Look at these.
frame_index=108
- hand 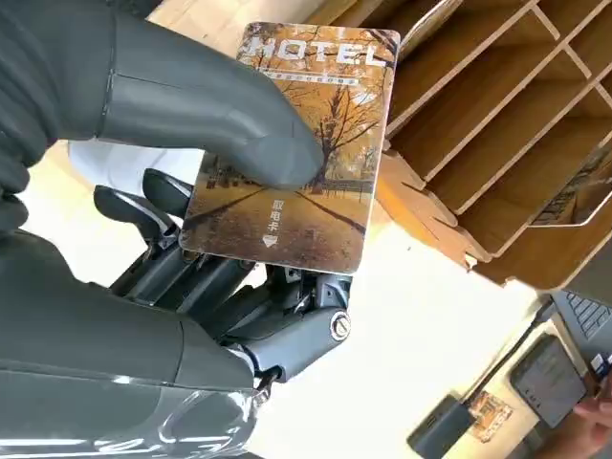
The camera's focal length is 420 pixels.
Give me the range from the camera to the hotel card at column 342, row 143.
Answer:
4.7 inches.
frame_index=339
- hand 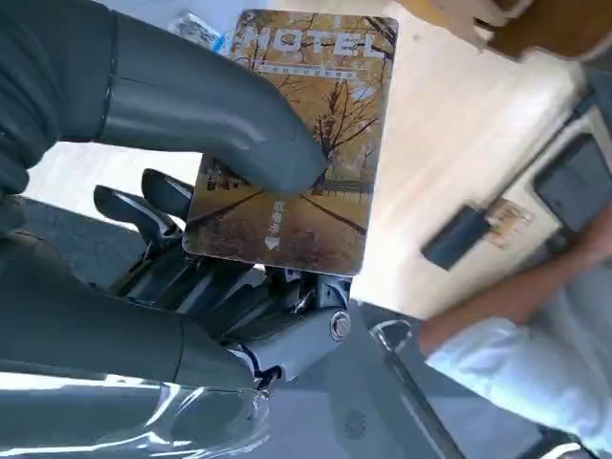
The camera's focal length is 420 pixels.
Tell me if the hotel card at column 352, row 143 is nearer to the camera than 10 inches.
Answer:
Yes.
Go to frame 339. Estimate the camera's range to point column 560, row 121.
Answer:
14.9 inches.
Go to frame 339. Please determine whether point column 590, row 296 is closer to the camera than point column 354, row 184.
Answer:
No.
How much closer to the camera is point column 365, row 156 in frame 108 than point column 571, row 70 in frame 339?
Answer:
8.9 inches.
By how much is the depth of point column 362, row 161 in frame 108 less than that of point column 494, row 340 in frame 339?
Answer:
13.4 inches.
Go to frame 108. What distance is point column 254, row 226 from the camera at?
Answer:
4.7 inches.
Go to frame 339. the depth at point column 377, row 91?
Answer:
4.7 inches.
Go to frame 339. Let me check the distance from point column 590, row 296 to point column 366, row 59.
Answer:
20.8 inches.
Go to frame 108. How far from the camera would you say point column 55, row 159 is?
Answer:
8.7 inches.
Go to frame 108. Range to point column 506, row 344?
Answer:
16.7 inches.
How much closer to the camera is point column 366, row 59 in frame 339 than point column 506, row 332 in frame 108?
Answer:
11.8 inches.
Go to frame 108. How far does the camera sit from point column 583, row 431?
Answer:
19.4 inches.
